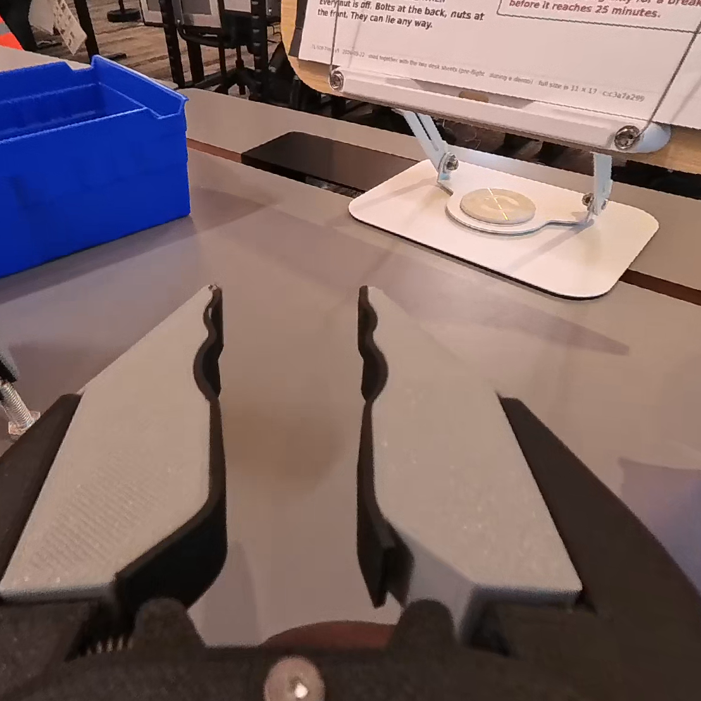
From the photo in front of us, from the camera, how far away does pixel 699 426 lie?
11.63 inches

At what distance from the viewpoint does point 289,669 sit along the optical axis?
52mm

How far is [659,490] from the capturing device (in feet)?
0.87

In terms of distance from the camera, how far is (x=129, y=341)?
32.5cm

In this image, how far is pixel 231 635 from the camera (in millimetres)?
200

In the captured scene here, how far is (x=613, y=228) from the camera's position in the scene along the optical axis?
449 millimetres

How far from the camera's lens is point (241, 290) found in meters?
0.37

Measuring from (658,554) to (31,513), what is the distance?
0.277 feet

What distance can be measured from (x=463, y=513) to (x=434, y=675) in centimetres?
2.5

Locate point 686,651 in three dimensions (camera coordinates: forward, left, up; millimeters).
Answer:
(62, -36, -33)

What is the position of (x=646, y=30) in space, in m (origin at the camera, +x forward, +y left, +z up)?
(0.269, -0.143, 0.159)

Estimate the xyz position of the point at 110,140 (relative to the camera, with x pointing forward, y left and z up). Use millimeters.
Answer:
(364, 185, 160)

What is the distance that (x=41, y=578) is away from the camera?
59mm

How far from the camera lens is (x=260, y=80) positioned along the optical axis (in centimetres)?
87.9
